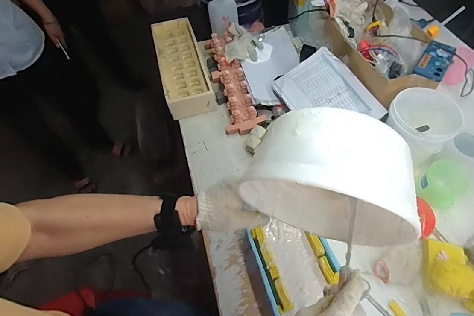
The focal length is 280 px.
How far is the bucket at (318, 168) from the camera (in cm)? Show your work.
Opposite edges: (238, 182), (415, 181)
Real span ≈ 23.6 cm
Apparent span = √((415 − 238)² + (182 − 181)²) = 177 px
Distance from the camera = focal length × real span / apparent span = 280 × 23.6 / 177 = 37.3 cm
